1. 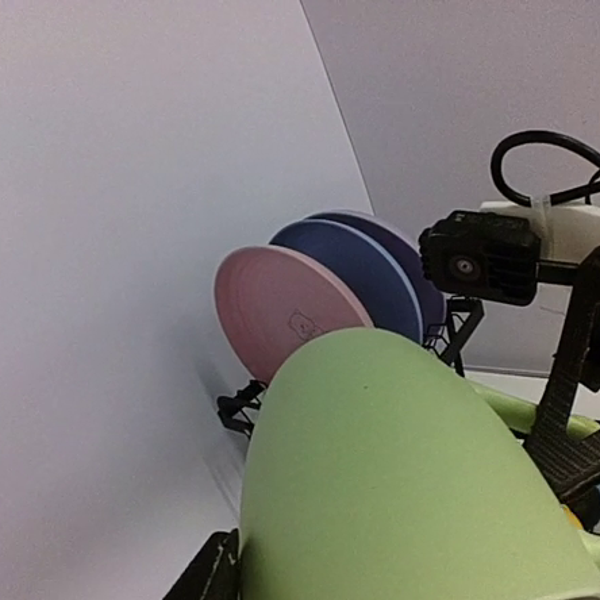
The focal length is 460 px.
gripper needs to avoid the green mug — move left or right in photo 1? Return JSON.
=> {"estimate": "left"}
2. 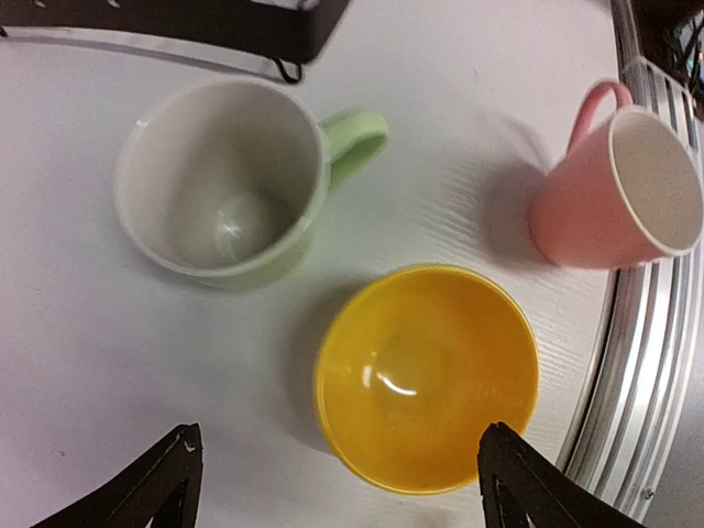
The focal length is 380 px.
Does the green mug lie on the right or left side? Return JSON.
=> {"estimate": "left"}
